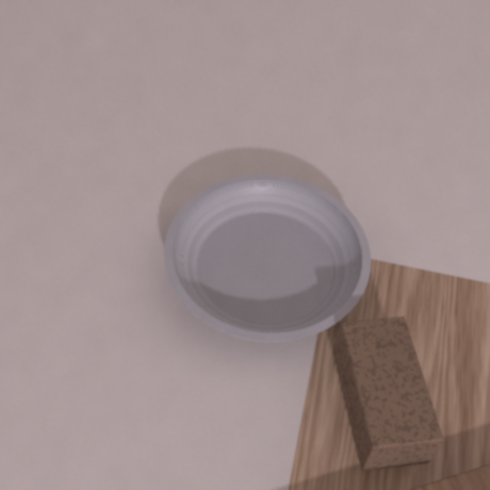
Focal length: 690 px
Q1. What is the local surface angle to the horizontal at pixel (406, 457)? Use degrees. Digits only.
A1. 90

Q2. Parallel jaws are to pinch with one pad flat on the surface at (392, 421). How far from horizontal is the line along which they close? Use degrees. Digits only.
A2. 90

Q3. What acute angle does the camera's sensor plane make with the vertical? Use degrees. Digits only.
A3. 53

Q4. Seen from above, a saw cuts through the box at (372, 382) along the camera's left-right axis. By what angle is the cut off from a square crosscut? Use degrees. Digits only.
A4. 11

